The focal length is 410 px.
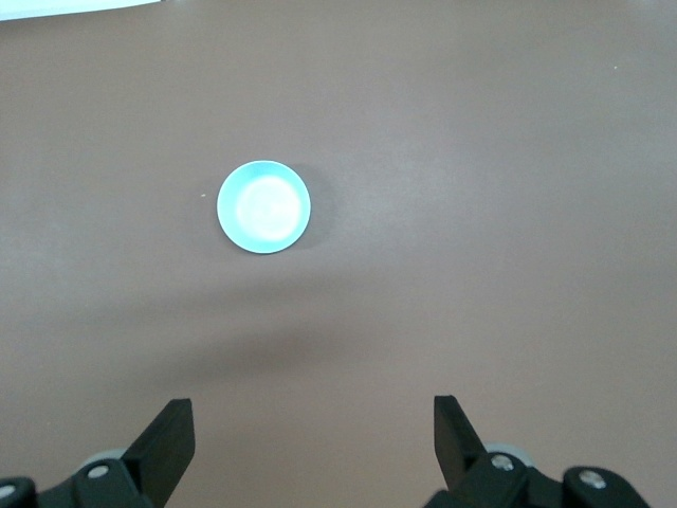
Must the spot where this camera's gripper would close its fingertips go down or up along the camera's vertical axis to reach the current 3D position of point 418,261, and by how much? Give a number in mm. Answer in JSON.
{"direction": "up", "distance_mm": 51}

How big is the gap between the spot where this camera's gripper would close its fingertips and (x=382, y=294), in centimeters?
42.6

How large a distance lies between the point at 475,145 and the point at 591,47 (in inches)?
8.50

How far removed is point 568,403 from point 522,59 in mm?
503

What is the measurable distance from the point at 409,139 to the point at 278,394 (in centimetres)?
40.7

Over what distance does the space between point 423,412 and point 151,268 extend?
0.44m

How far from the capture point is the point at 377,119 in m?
0.57

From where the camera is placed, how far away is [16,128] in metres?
0.55

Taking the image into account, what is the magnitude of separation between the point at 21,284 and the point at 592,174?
82.2 centimetres

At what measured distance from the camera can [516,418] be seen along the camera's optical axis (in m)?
0.60

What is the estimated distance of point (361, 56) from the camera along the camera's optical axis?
56.7cm

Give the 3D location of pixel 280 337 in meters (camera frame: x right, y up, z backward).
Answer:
(-0.086, -0.115, -0.581)

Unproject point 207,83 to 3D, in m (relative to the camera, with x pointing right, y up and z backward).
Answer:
(-0.184, 0.238, -0.562)

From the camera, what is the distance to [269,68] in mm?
564

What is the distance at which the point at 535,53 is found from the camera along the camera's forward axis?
0.57 metres

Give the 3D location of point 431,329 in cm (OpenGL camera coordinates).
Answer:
(12.9, -10.6, -58.8)

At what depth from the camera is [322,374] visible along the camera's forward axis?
23.03 inches

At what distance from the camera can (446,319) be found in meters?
0.59

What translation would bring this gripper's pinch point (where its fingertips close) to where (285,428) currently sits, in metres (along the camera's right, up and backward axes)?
(-0.070, -0.188, -0.422)

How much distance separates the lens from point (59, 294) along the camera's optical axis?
56.6cm

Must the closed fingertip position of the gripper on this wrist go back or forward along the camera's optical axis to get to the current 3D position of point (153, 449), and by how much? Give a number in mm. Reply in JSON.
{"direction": "back", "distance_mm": 45}

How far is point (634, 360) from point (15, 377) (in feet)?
2.93
